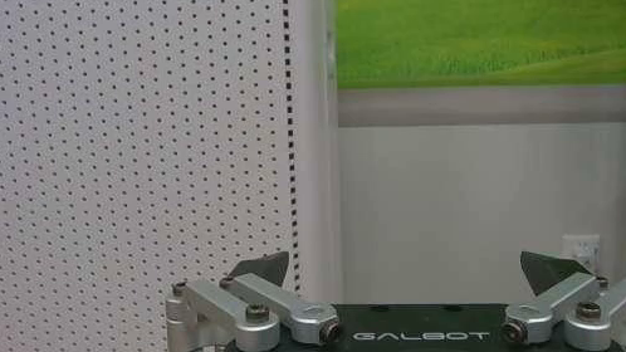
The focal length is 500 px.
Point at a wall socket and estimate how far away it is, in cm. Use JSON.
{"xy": [581, 248], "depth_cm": 111.0}
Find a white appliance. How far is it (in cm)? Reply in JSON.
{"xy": [156, 84], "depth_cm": 57.5}
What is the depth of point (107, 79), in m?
0.576
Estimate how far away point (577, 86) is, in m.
1.063
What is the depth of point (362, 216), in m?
1.133
